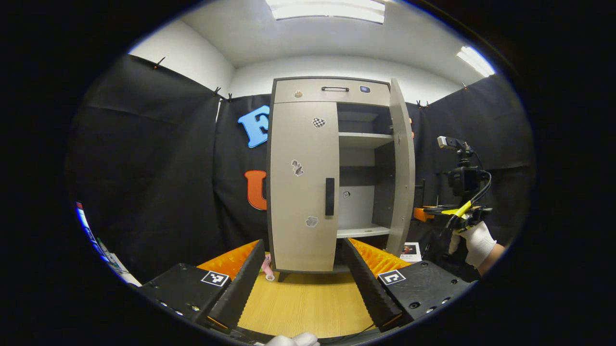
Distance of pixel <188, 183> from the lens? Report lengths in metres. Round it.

It's 0.70 metres away.

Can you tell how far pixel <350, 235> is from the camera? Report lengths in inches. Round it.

About 22 inches from the camera.

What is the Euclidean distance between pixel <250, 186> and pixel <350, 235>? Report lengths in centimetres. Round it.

Just about 70 centimetres.

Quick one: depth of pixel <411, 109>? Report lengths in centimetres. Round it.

89 centimetres, roughly.

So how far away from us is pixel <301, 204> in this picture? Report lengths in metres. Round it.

About 0.53 metres.

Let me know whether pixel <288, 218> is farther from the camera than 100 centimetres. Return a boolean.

false

